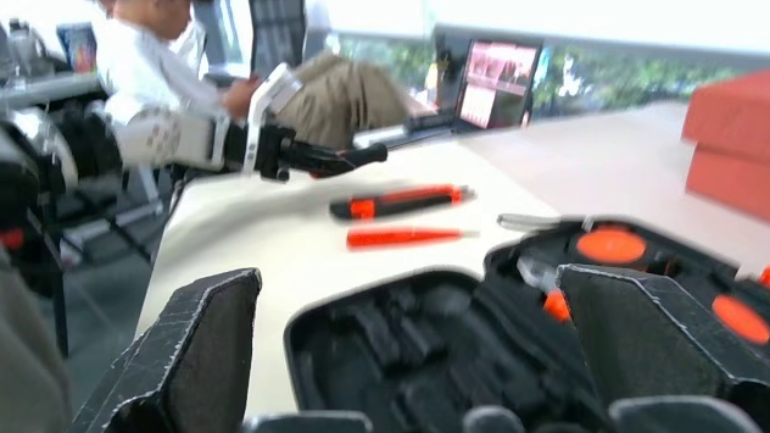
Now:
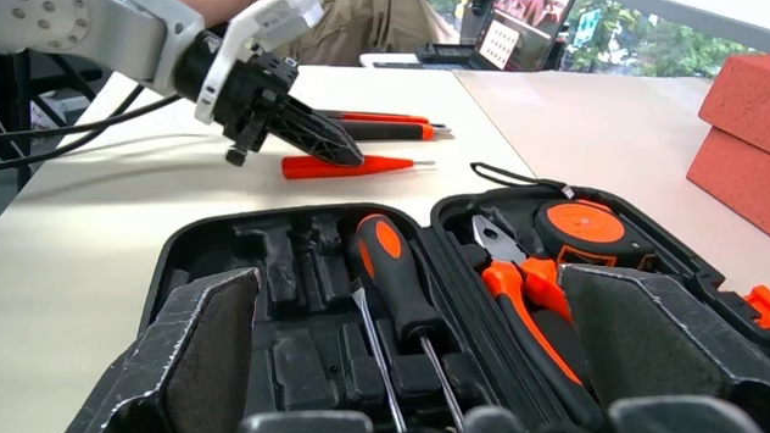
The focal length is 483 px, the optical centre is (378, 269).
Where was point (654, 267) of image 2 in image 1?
[677, 272]
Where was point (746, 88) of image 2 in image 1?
[713, 109]
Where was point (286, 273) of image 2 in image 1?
[387, 339]
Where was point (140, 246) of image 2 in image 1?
hidden
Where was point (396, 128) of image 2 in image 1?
[428, 197]
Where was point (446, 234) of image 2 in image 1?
[502, 280]
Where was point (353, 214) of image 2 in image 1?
[421, 277]
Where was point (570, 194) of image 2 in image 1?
[590, 224]
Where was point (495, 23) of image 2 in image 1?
[469, 90]
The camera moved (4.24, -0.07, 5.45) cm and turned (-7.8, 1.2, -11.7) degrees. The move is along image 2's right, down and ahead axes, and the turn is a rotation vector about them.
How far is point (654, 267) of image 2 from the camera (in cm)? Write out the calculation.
In image 1: (677, 272)
Lens distortion: small
Corrected for the turn = (677, 272) rotated by (7.8, -1.2, 11.7) degrees = (663, 266)
Disparity in x = 663 − 654 = 9 px, too small to triangulate
Estimated depth ≈ 28.6 cm
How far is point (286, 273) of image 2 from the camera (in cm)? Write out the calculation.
In image 1: (387, 339)
Lens distortion: small
Corrected for the turn = (387, 339) rotated by (7.8, -1.2, 11.7) degrees = (369, 273)
Disparity in x = 369 − 286 = 83 px
Pixels from centre = 369 − 378 = -9 px
Depth = (focal length × move right − pixels from centre × move ahead) / disparity = (483 × 4.24 − (-9) × 5.45) / 83 = (2047.92 − (-49.05)) / 83 = 2096.97 / 83 = 25.3 cm
